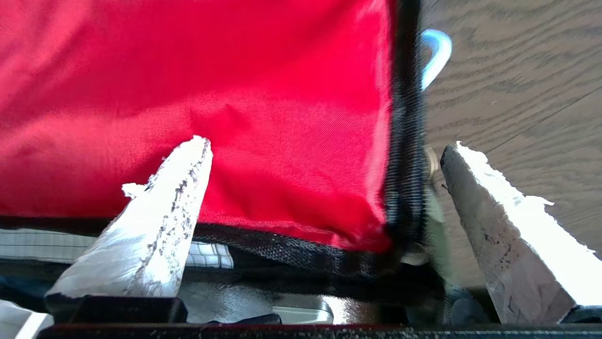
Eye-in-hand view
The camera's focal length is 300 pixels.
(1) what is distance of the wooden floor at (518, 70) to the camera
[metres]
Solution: The wooden floor at (518, 70) is at a depth of 0.199 m.
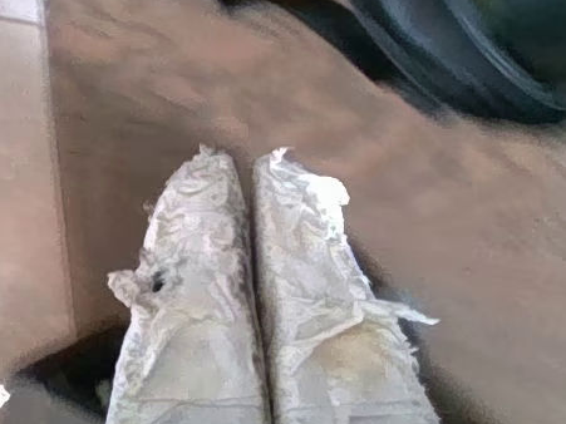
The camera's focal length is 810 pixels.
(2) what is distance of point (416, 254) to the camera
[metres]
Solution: Point (416, 254) is at a depth of 0.581 m.
